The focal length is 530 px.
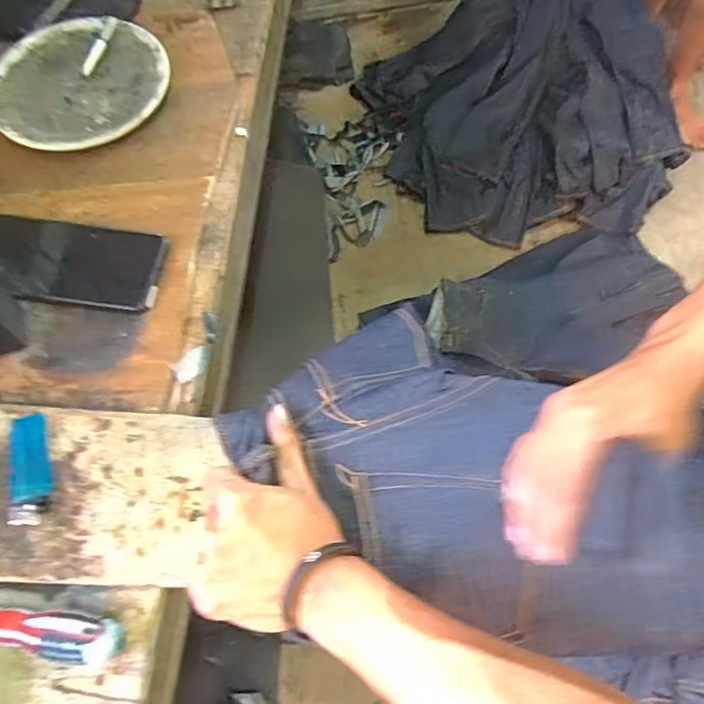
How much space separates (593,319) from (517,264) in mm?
260

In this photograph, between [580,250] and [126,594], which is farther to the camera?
[580,250]

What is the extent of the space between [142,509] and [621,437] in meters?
0.34

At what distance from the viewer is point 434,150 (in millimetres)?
1571

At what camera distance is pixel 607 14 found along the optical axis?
62.62 inches

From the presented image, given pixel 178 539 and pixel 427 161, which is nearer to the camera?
pixel 178 539

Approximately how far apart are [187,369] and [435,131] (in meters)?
1.36

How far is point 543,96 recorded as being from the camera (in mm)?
1570

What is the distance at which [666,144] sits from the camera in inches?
58.88

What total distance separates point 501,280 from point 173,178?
3.077ft

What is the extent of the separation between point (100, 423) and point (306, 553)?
20.4 centimetres

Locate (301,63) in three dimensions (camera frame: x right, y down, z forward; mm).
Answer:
(-139, -872, 1753)

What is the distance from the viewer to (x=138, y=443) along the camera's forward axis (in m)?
0.42

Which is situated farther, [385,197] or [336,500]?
[385,197]

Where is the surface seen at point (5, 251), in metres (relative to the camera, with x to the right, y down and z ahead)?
(-0.296, -0.083, 0.516)

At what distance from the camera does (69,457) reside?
42.5 cm

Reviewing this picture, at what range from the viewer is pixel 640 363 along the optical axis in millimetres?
318

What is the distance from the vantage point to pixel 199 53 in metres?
0.63

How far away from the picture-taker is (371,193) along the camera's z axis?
5.194 feet

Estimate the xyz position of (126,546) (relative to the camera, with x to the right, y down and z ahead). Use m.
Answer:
(-0.158, 0.141, 0.392)

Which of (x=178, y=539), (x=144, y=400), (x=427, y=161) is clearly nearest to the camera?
(x=178, y=539)

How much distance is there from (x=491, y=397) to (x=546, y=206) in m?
1.25

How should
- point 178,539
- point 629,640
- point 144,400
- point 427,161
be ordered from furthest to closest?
point 427,161 → point 144,400 → point 178,539 → point 629,640
